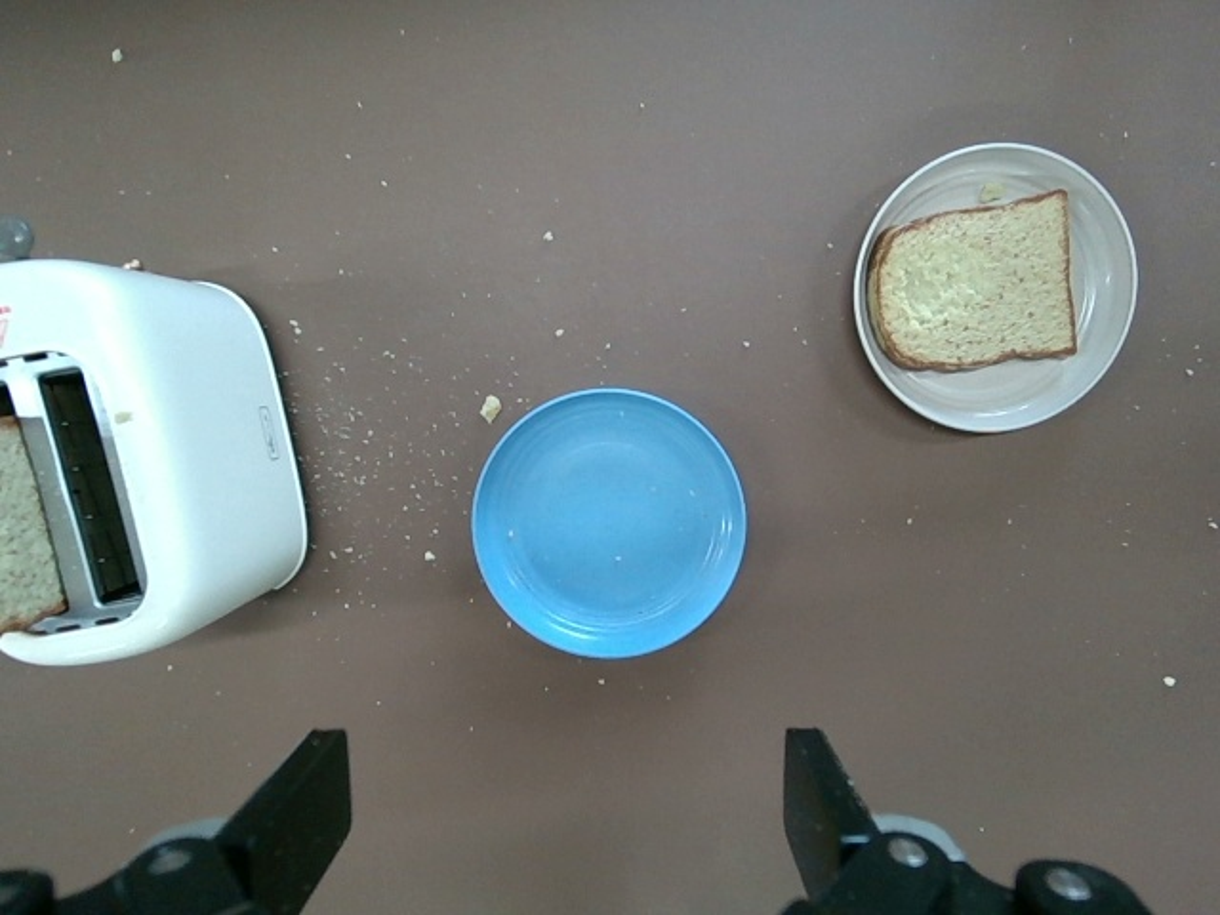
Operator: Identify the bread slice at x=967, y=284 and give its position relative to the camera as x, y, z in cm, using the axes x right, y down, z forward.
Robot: (24.5, -12.6, 51.2)
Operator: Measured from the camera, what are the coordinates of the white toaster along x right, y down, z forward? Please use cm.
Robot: (-25.5, -4.8, 39.1)
